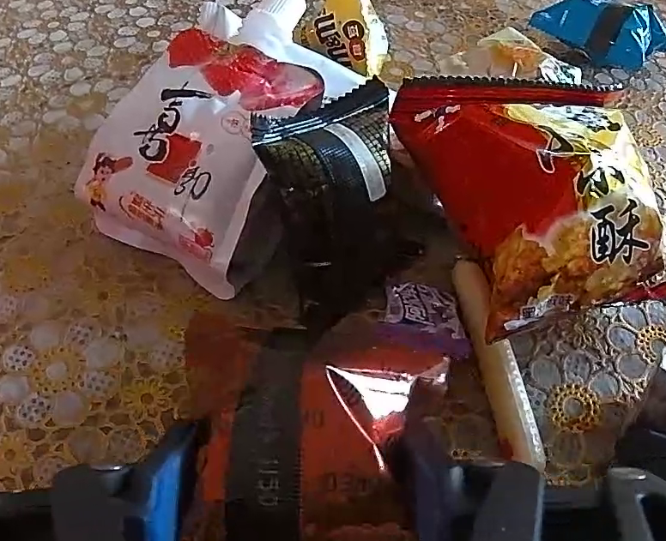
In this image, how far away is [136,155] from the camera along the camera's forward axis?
0.690ft

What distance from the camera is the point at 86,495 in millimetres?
86

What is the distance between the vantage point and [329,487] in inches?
4.67

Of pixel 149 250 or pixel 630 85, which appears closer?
pixel 149 250

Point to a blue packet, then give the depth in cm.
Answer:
(603, 29), 30.9 cm

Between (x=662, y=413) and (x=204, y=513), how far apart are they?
5.55 inches

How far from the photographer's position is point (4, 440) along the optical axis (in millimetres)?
180

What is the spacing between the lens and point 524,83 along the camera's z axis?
0.21m

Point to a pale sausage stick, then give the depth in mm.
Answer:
[501,387], 193 mm

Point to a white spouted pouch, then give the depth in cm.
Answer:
[166, 155], 20.7 cm

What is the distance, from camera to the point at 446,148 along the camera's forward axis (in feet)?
0.67

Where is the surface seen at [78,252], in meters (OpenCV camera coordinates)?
(-0.096, -0.007, 0.229)

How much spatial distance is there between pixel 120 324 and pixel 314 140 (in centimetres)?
9.1

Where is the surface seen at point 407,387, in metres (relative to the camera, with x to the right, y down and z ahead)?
(0.016, 0.025, 0.138)

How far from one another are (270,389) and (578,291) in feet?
0.34

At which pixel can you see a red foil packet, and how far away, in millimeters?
(355, 447), 123 millimeters

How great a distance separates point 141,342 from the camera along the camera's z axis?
20.7cm

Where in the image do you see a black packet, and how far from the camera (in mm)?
(331, 164), 188 mm

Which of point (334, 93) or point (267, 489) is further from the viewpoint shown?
point (334, 93)

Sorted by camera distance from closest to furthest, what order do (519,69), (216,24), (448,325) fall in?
(448,325), (216,24), (519,69)

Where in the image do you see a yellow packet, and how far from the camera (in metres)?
(348, 27), 0.278 metres

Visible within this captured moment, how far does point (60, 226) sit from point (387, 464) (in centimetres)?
17.3

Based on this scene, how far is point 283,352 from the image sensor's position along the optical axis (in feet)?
0.46
